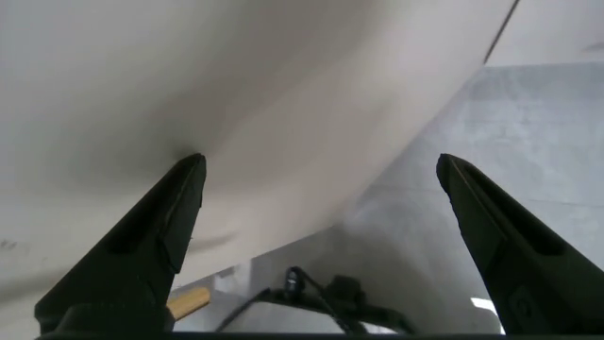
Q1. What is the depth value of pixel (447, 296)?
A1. 25.6 inches

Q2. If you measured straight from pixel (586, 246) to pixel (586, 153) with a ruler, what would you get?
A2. 7.0 inches

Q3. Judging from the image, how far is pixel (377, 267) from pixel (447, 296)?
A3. 6.0 inches

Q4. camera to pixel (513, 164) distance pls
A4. 24.9 inches

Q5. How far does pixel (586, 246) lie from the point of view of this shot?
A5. 22.7 inches

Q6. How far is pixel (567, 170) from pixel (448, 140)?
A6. 8.8 inches

